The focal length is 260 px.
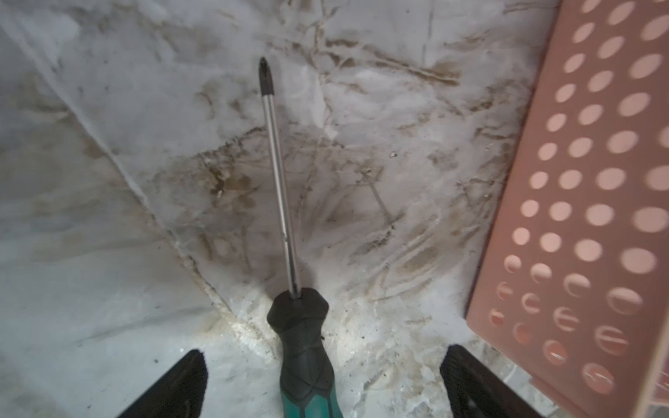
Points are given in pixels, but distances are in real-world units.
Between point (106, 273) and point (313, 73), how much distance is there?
0.126 meters

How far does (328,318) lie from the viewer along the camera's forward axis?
5.64 inches

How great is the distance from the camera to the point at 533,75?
163 millimetres

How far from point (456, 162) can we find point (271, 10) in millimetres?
120

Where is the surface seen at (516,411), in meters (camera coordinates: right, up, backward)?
(0.043, -0.045, -0.063)

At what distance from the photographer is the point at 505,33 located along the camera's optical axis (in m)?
0.153

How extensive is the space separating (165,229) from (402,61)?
0.456ft

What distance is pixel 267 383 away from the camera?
13.8 centimetres

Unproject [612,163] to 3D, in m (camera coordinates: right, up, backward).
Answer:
(0.120, 0.019, -0.117)

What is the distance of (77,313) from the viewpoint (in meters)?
0.109

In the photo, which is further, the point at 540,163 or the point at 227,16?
the point at 540,163

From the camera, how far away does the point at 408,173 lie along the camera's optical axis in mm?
146

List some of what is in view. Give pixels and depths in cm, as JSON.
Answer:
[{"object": "slim screwdriver", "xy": [306, 346], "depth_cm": 11.6}]

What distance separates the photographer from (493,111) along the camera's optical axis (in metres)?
0.157

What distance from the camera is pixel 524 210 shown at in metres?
0.149

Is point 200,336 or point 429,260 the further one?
point 429,260

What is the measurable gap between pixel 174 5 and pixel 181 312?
12.5 centimetres

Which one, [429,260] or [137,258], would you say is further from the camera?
[429,260]
